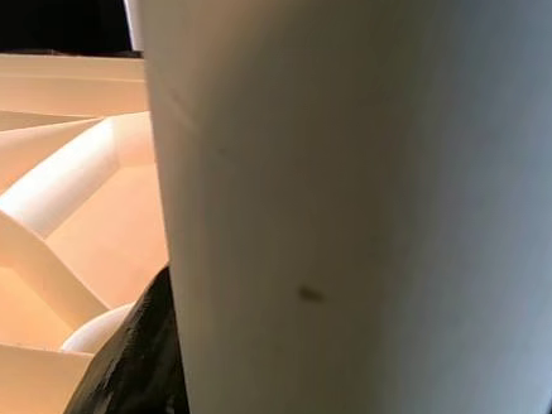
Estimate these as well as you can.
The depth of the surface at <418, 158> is 0.05 m.
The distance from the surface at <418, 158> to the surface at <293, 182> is 0.01 m.
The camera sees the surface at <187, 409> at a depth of 0.06 m.
